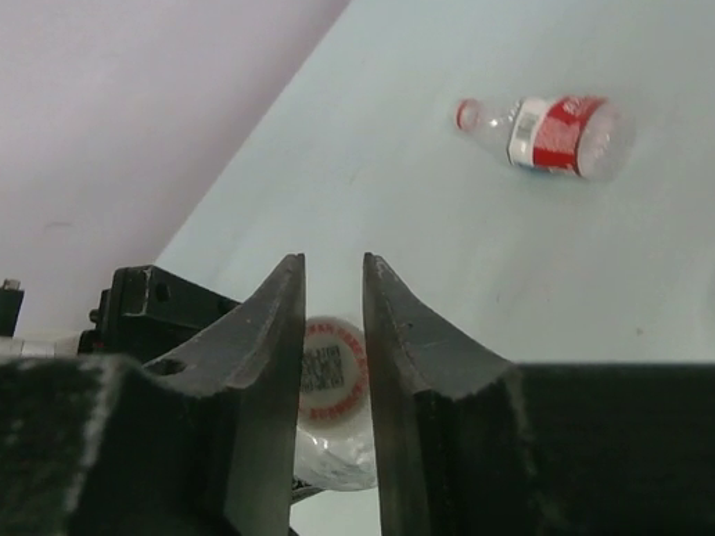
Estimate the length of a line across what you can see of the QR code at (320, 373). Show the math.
Real span ≈ 1.1 cm
Opposite edges: (317, 347), (323, 390)
Span in pixels = √((323 − 317)² + (390 − 347)²) = 43 px
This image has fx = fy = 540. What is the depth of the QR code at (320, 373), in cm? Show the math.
Depth = focal length × real span ÷ span in pixels = 540 × 1.1 ÷ 43 = 13.8 cm
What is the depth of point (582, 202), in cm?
44.7
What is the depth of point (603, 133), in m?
0.43
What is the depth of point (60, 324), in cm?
73.5
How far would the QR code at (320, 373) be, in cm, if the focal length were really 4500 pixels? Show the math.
Depth = focal length × real span ÷ span in pixels = 4500 × 1.1 ÷ 43 = 115.1 cm
